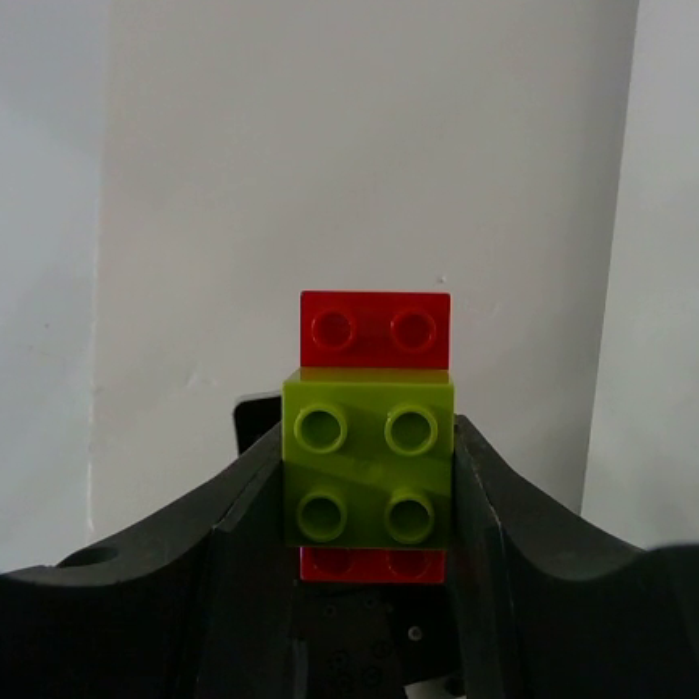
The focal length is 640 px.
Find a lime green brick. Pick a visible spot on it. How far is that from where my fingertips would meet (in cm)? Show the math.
Where the fingertips would meet: at (376, 428), depth ≈ 14.9 cm
Lime green brick: at (368, 430), depth ≈ 11.5 cm
Ahead = object depth - fingertip depth = 11.5 - 14.9 = -3.4 cm
Right of the fingertips ≈ 0.0 cm
Down from the fingertips ≈ -0.4 cm
Straight-line distance = sqrt(ahead^2 + right^2 + down^2) = sqrt((-3.4)^2 + 0.0^2 + (-0.4)^2) = 3.4 cm
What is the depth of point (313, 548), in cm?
12.5
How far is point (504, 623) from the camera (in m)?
0.06
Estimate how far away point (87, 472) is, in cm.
72.8
